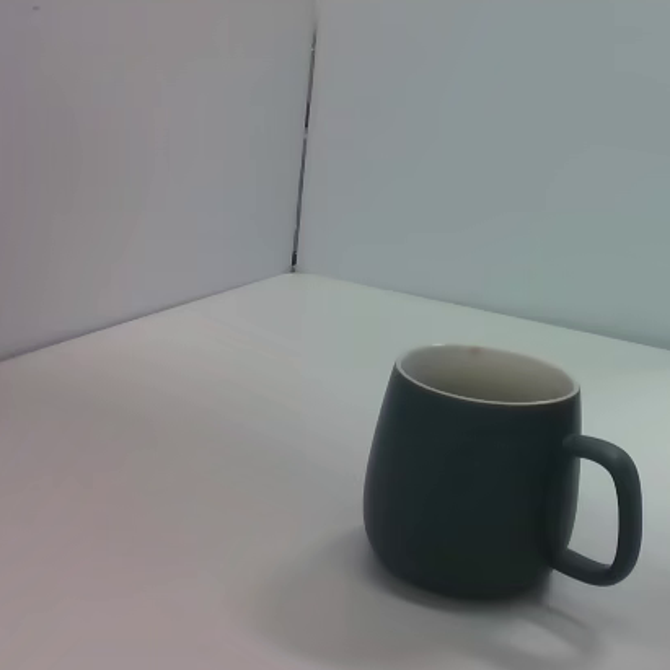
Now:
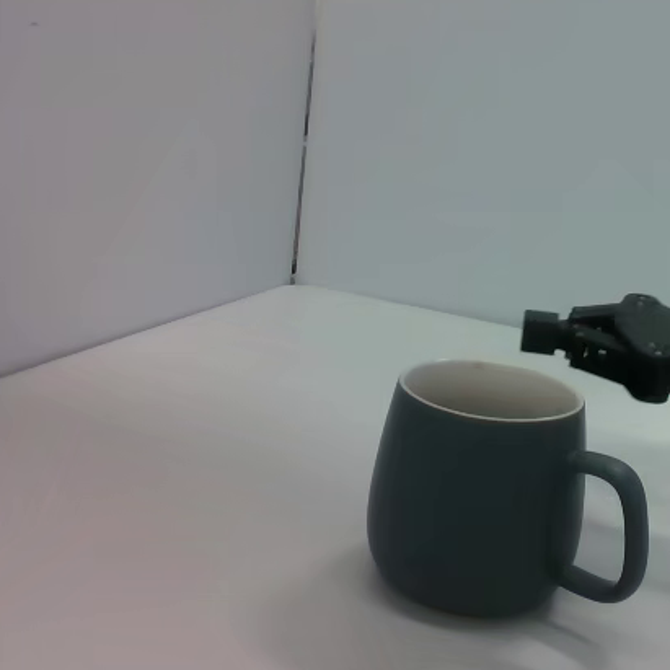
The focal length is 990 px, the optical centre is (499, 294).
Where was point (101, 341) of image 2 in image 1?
[102, 326]
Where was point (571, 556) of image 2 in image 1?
[565, 540]
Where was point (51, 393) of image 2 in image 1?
[51, 377]
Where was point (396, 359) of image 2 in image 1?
[393, 344]
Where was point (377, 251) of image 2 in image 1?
[377, 241]
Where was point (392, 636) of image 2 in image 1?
[387, 617]
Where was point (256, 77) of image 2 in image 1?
[258, 65]
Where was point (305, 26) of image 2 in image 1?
[307, 15]
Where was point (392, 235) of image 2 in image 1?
[392, 225]
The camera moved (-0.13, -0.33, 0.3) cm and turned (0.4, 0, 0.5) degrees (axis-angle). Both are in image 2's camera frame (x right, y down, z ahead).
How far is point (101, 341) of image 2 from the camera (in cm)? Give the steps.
Same point in image 1: (102, 326)
Lens distortion: small
Corrected for the turn = (102, 326) rotated by (-0.4, 0, -0.5) degrees = (102, 336)
Disparity in y = 336 - 341 = -5 px, too small to triangulate
Depth ~ 69.6 cm
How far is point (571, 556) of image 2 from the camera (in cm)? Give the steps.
Same point in image 1: (565, 540)
Lens distortion: small
Corrected for the turn = (565, 540) rotated by (-0.4, 0, -0.5) degrees = (567, 547)
Disparity in y = 547 - 556 = -9 px, too small to triangulate
Depth ~ 42.3 cm
